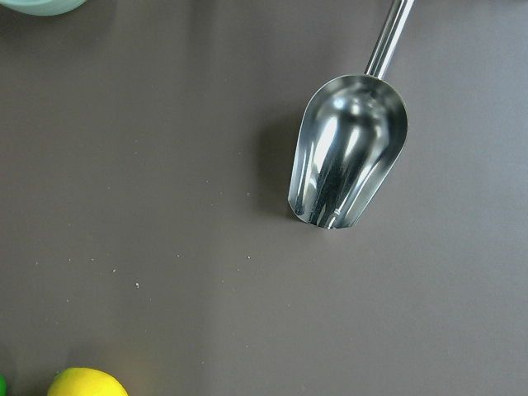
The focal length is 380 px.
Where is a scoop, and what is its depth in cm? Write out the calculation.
Location: (352, 132)
Edge pixels: (309, 101), (407, 122)
Apparent size = √((407 - 309)² + (122 - 101)²) = 100 px
Real size ≈ 9.3 cm
Depth = focal length × real size / apparent size = 380 × 9.3 / 100 = 35.3 cm
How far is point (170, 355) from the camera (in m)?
0.376
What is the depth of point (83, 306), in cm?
37.7
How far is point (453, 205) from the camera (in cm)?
39.4
